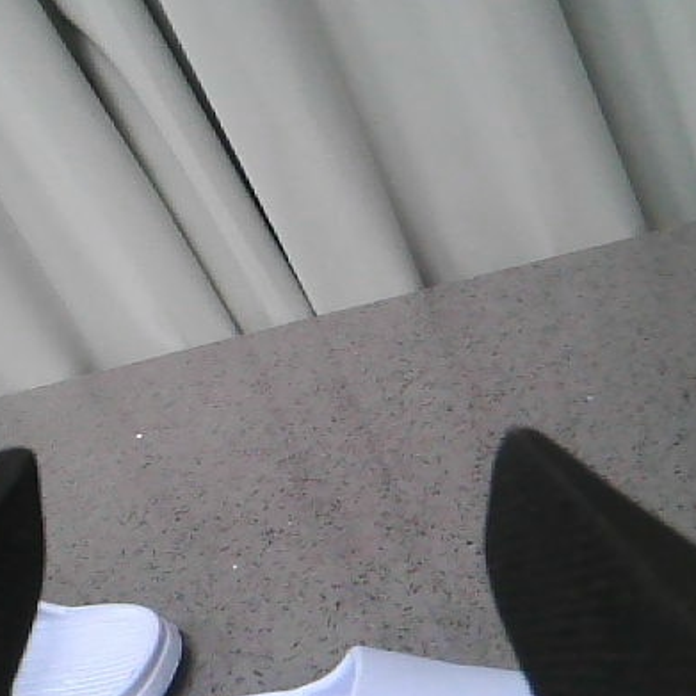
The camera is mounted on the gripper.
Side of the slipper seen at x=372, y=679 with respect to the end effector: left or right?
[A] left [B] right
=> B
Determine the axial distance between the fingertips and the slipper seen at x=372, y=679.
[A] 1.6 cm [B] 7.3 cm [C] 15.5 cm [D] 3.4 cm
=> C
